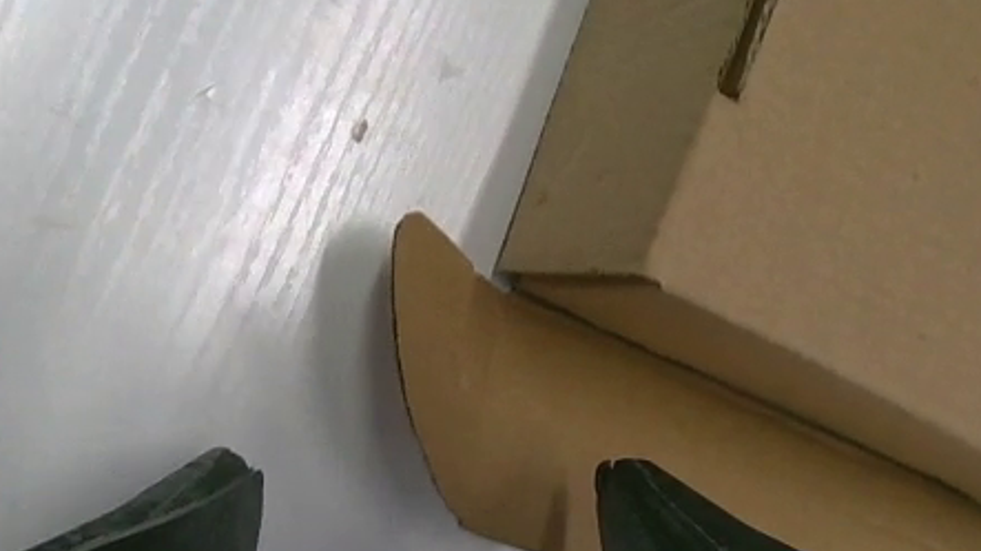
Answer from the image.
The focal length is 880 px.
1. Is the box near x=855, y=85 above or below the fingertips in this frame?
above
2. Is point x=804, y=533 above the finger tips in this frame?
no
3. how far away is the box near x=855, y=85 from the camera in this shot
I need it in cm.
13.5 centimeters
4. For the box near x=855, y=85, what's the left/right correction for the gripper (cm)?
right: 6.7 centimeters
